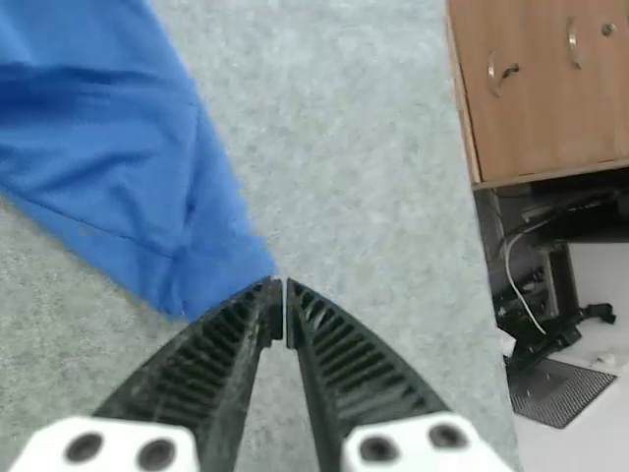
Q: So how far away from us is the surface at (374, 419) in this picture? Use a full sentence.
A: The image puts the surface at (374, 419) at a depth of 8.1 centimeters.
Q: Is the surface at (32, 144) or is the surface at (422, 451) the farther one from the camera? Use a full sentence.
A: Seen from the camera, of the surface at (32, 144) and the surface at (422, 451) the further one is the surface at (32, 144).
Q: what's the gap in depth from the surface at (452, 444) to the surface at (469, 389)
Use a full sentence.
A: From the camera, the surface at (469, 389) is more distant than the surface at (452, 444) by 32.5 centimeters.
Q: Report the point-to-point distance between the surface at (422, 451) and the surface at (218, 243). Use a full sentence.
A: The direct distance between the surface at (422, 451) and the surface at (218, 243) works out to 23.0 centimeters.
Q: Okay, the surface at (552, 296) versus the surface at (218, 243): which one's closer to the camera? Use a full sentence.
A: Of the surface at (552, 296) and the surface at (218, 243), the lower depth value goes to the surface at (218, 243).
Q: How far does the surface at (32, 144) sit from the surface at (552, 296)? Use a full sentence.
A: The surface at (32, 144) lies at a distance from the surface at (552, 296) of about 167.8 centimeters.
